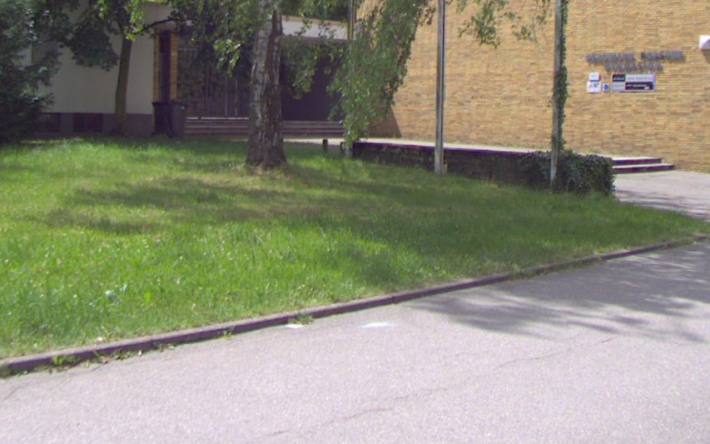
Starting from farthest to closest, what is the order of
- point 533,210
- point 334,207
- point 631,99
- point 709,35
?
point 631,99, point 709,35, point 533,210, point 334,207

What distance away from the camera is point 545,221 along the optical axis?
9.73 m

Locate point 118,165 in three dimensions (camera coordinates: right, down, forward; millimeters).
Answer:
(-4012, -907, 13713)

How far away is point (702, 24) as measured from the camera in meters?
21.4

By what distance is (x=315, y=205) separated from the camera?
9885 millimetres

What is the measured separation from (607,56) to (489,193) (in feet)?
40.6

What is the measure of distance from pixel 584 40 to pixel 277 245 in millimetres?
18859

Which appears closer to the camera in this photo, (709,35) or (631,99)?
(709,35)

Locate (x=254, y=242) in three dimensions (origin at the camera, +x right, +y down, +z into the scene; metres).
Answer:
(-0.88, 0.17, 7.18)

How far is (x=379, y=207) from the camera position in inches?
401

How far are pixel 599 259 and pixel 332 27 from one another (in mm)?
4208

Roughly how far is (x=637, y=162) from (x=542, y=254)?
1431 cm

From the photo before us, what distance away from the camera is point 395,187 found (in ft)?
41.5

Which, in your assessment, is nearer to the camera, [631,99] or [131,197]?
[131,197]

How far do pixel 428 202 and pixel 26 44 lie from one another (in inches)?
488

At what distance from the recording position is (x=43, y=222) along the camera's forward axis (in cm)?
781

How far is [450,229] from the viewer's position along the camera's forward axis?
849 centimetres

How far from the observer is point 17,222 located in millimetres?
7682

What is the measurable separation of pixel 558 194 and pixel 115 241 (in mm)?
7353

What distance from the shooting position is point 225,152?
53.9 feet

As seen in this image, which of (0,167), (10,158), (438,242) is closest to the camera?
(438,242)

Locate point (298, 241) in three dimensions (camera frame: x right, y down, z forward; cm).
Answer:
(-52, 16, 738)

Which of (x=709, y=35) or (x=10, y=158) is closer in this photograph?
(x=10, y=158)
